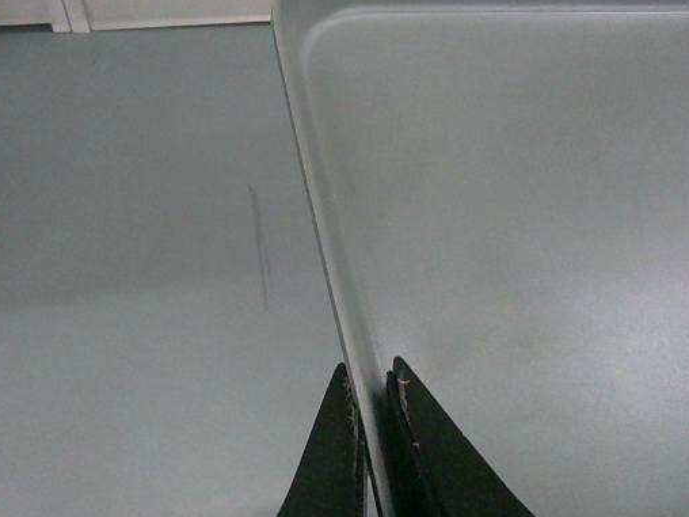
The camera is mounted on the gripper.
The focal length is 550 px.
Query: From the camera's point of view, is point (677,459) or point (383,44) farther away?
Result: point (383,44)
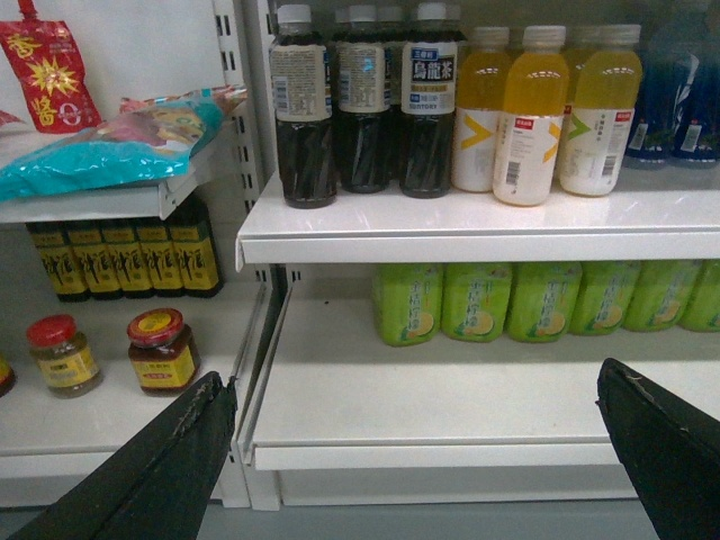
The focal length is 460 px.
Query: From the camera's point of view, is point (465,52) or point (414,416) farther away?
Result: point (414,416)
